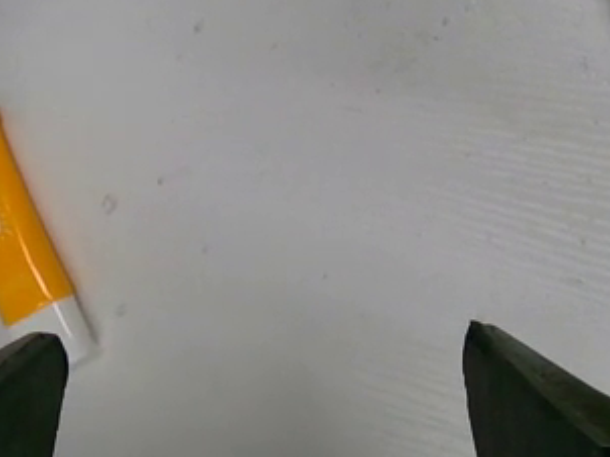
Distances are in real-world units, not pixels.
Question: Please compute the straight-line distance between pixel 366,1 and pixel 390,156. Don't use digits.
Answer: six centimetres

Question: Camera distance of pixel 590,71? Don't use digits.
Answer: twenty-eight centimetres

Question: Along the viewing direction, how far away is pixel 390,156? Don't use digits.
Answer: thirty centimetres

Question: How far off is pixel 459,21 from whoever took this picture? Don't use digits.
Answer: twenty-nine centimetres

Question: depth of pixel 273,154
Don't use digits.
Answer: thirty-one centimetres

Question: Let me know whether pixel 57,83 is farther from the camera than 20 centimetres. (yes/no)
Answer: yes

